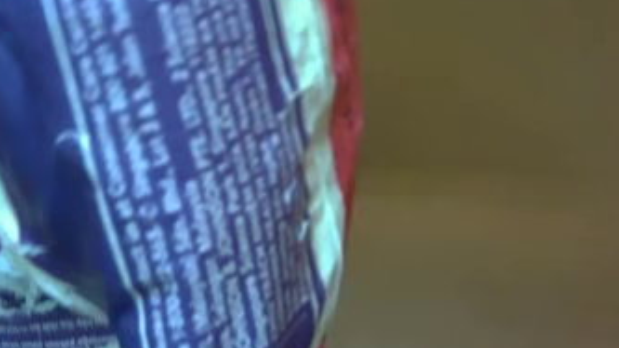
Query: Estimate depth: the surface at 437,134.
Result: Approx. 54.4 centimetres.
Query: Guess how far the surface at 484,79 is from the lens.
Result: Approx. 49.7 centimetres.
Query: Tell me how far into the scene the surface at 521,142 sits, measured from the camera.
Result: Approx. 54.4 centimetres.
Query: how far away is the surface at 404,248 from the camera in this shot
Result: Approx. 53.9 centimetres.
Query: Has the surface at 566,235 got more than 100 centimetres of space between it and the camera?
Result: No.
